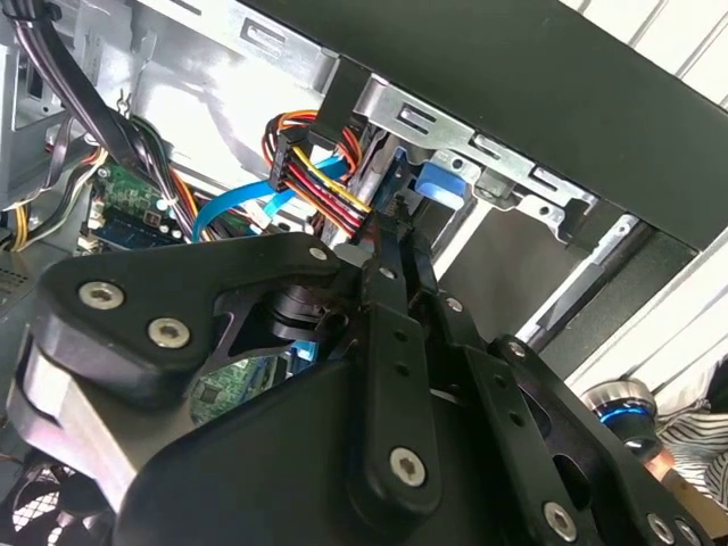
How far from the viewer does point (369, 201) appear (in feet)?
0.548

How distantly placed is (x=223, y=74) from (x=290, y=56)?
0.614 ft

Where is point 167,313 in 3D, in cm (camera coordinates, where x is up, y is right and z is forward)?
(-0.7, -3.2, 7.3)

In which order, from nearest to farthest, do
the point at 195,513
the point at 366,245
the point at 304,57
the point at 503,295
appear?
the point at 195,513 < the point at 304,57 < the point at 366,245 < the point at 503,295

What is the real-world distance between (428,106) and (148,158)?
167 mm

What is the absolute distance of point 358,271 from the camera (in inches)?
4.85

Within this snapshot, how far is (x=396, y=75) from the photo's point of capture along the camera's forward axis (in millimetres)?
120

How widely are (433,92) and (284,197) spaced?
0.465 ft

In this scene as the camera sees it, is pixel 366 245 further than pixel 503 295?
No

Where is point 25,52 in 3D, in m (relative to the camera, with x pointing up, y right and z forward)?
(0.078, -0.120, 0.159)

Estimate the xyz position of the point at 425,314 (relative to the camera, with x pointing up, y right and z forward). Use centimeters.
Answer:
(-1.2, 1.8, 12.5)

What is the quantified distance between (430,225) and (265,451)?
118mm

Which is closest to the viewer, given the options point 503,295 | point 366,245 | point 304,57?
point 304,57

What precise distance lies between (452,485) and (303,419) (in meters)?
0.027

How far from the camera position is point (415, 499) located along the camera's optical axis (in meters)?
0.060

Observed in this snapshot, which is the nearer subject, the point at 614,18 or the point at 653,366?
the point at 614,18

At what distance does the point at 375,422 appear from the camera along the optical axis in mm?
68

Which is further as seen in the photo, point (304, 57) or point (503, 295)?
point (503, 295)

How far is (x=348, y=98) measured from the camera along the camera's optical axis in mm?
128

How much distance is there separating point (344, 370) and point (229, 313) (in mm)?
26

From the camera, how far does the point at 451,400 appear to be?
9.2 cm

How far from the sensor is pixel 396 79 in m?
0.121

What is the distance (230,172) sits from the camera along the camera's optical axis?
319 mm
